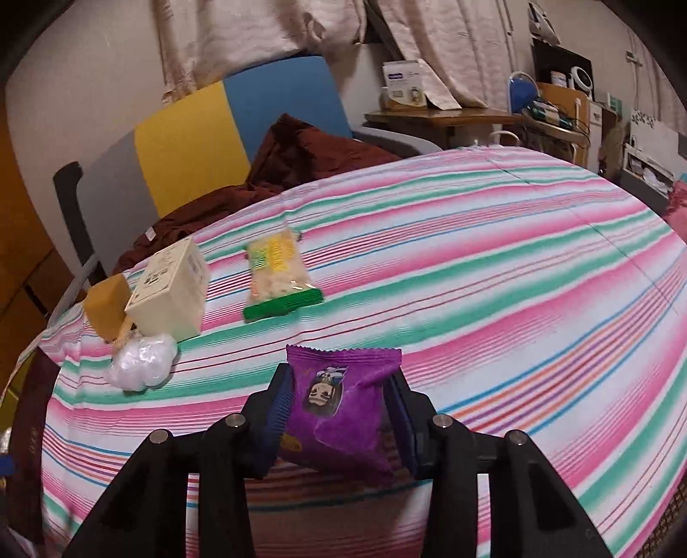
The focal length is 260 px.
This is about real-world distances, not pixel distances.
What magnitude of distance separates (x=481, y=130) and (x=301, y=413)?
1.15 metres

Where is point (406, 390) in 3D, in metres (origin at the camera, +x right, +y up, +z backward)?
(0.026, -0.034, -0.092)

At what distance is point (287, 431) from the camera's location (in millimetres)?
97

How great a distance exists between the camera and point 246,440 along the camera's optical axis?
0.233 ft

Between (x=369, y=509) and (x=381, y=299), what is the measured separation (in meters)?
0.13

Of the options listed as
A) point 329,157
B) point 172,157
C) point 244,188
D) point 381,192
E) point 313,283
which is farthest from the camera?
point 172,157

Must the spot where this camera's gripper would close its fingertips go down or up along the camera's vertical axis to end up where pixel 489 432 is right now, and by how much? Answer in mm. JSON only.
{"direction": "down", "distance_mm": 28}

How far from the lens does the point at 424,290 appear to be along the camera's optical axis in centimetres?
18.0

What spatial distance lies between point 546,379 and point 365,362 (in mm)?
106

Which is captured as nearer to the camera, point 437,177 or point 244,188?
point 437,177

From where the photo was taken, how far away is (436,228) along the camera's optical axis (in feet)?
0.76

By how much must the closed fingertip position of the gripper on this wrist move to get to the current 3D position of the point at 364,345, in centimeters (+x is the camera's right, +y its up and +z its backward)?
(1.6, 0.8, -3.0)

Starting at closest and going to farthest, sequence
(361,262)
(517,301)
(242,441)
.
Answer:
(242,441)
(517,301)
(361,262)

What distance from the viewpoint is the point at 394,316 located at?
0.17 meters

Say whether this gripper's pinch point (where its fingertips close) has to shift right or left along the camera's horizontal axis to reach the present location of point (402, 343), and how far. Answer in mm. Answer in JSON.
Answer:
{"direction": "right", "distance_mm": 38}

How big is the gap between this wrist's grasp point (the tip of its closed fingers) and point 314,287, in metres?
0.08

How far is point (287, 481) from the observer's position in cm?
10.5

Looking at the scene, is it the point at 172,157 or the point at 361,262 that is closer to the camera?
the point at 361,262

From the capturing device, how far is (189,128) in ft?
2.17

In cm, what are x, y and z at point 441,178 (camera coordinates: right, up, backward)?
(14.3, 16.6, -31.5)

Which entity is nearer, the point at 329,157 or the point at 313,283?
the point at 313,283

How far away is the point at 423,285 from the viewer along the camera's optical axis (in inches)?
7.26

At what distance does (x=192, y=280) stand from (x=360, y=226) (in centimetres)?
17.2

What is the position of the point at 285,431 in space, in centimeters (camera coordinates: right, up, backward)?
(-2.1, -5.3, -9.6)

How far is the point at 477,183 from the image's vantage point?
0.952 feet

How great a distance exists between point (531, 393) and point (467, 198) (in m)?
0.24

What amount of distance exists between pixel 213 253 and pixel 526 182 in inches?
17.27
